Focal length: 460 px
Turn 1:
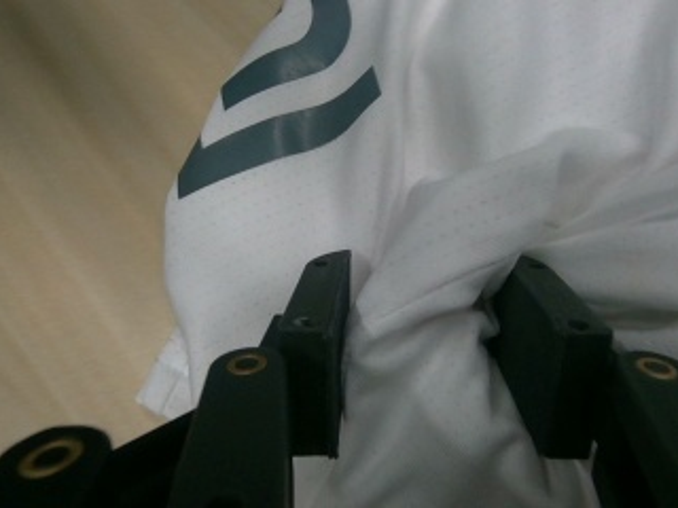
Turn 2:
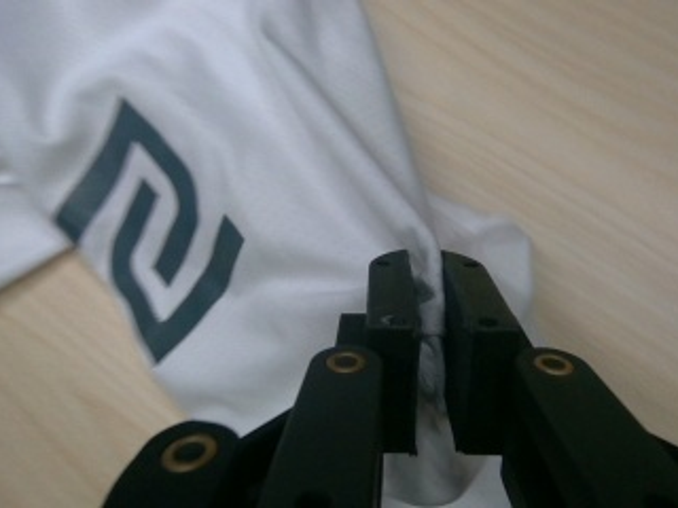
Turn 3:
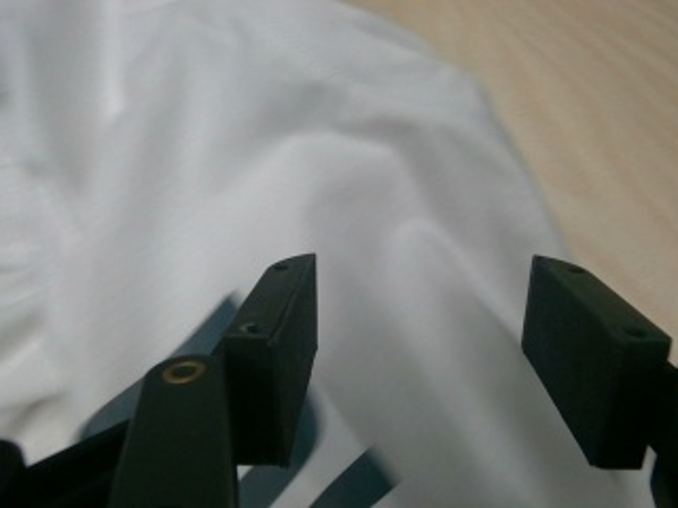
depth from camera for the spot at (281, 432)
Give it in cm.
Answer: ~7.6 cm.
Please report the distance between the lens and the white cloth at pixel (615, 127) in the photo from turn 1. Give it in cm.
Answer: ~10.3 cm.
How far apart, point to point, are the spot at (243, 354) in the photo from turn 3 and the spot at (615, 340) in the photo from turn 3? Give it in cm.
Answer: ~5.8 cm.
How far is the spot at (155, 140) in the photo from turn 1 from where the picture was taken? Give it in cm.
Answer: ~14.7 cm.
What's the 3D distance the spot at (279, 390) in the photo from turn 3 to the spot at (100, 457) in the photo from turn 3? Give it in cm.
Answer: ~2.6 cm.
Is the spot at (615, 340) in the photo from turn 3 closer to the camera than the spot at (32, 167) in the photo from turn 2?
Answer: Yes.
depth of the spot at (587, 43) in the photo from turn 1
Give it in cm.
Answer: ~11.2 cm.
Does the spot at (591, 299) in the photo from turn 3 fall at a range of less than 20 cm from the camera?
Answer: Yes.
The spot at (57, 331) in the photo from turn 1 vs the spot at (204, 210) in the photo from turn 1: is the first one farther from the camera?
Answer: Yes.
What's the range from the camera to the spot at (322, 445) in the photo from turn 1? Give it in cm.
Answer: ~7.7 cm.
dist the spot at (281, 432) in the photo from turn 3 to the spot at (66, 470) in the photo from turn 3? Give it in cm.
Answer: ~2.9 cm.
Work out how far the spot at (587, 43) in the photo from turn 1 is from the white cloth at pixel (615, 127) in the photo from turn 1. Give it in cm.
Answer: ~2.6 cm.
